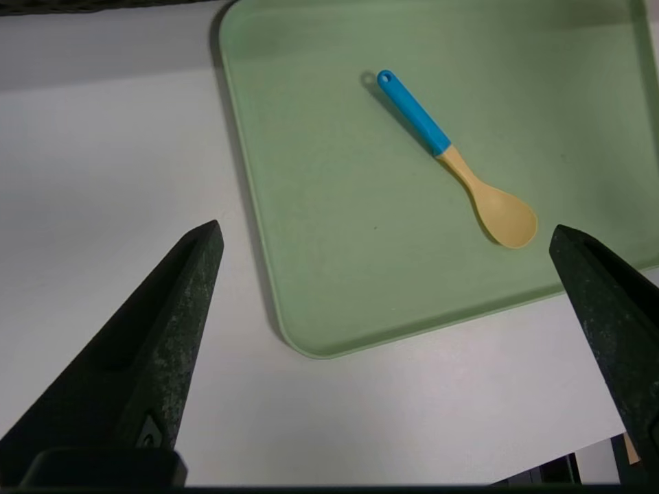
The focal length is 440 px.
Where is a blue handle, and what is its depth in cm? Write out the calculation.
Pixel: (393, 88)
Edges: (381, 71), (444, 151)
Apparent span = √((444 - 381)² + (151 - 71)²) = 102 px
Physical span ≈ 7.7 cm
Distance = focal length · physical span / apparent span = 440 · 7.7 / 102 = 33.2 cm
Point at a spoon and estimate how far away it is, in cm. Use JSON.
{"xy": [509, 218], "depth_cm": 36.2}
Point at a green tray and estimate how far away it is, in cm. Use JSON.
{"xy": [527, 73], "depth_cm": 37.9}
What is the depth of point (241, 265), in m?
0.321
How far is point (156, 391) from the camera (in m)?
0.080
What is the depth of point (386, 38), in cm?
35.0
